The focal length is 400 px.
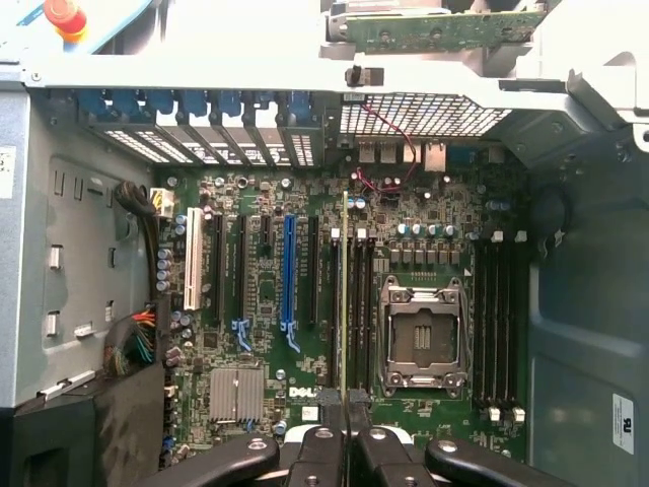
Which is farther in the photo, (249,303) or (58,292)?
(249,303)

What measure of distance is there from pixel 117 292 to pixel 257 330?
0.377 feet

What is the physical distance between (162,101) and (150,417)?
22.5cm

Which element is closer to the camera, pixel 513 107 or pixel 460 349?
pixel 513 107

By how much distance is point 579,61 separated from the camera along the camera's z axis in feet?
1.225

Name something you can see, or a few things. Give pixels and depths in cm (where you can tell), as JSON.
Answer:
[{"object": "CPU socket", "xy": [421, 336], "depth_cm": 34.2}, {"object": "ram", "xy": [344, 295]}, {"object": "green motherboard", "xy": [263, 305], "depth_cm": 34.7}]

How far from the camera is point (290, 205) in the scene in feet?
1.150

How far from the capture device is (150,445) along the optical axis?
0.299 m

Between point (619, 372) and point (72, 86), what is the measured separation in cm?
34.6

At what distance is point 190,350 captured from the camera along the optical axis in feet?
1.135

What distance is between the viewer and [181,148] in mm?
298

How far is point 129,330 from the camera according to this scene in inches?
11.32

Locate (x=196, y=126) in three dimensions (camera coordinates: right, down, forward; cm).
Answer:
(-7.9, -7.6, 24.7)

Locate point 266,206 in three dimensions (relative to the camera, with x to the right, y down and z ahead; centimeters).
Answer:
(-5.0, -3.7, 35.1)

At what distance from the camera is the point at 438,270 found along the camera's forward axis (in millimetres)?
347

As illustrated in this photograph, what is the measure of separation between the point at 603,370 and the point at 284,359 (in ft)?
0.763

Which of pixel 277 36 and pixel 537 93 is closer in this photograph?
pixel 537 93

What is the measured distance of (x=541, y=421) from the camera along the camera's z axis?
0.321 meters
